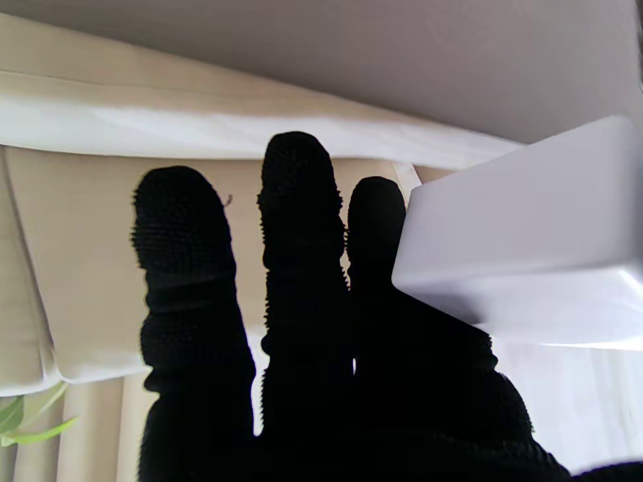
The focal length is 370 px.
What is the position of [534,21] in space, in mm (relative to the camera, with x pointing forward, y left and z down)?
(300, -189, -196)

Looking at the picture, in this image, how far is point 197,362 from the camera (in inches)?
3.12

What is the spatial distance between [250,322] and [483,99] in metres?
0.381

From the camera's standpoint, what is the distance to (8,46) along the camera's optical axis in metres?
0.368

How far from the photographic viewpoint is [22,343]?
1.155 ft

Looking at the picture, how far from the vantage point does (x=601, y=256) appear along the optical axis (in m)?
0.055

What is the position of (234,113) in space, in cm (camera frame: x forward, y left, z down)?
(41.3, 9.2, -14.0)

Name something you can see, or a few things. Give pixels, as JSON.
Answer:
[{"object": "lid", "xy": [536, 261]}]

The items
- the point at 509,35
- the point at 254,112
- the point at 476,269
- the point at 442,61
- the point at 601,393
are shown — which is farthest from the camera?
the point at 601,393

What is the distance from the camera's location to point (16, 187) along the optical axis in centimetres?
37.5

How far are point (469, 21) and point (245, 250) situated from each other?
0.312m

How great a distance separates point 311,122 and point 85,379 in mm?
339

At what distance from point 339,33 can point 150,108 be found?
0.202m

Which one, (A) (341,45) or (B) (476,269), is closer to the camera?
(B) (476,269)

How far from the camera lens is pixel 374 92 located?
43.8 centimetres

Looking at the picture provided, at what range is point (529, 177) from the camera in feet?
0.229

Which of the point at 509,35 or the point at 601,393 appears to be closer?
the point at 509,35

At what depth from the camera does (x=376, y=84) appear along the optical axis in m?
0.421
